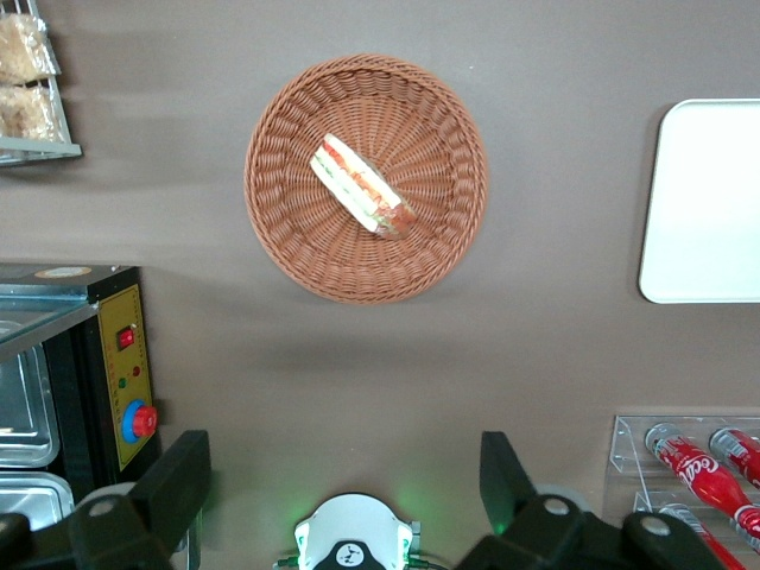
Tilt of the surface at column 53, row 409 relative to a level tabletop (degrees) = 14
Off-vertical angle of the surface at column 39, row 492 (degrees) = 87
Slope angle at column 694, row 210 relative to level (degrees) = 0
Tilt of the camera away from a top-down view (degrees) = 14
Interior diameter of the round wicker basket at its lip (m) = 0.27
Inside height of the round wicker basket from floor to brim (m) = 0.04
